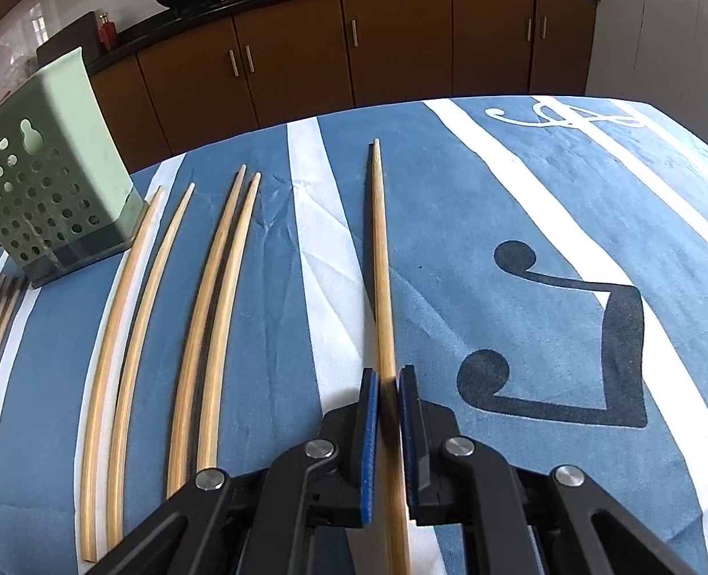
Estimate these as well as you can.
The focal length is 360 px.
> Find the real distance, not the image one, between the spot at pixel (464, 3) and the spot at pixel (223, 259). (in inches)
55.4
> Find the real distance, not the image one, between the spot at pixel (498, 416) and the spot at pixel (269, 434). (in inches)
3.4
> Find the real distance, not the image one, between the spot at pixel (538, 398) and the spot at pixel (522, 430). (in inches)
0.6
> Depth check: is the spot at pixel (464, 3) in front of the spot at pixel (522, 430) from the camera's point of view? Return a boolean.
false
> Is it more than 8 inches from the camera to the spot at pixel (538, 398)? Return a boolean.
false
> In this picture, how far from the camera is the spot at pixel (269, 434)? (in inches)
4.9
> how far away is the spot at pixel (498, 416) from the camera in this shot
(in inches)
4.6
